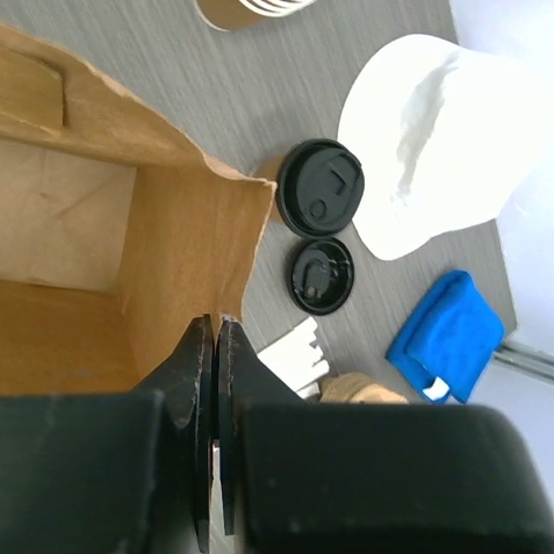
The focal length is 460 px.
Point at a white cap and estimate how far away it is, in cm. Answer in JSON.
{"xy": [440, 142], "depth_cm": 44.0}
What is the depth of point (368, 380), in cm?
50.8
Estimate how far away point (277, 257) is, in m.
0.505
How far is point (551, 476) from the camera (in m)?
0.549
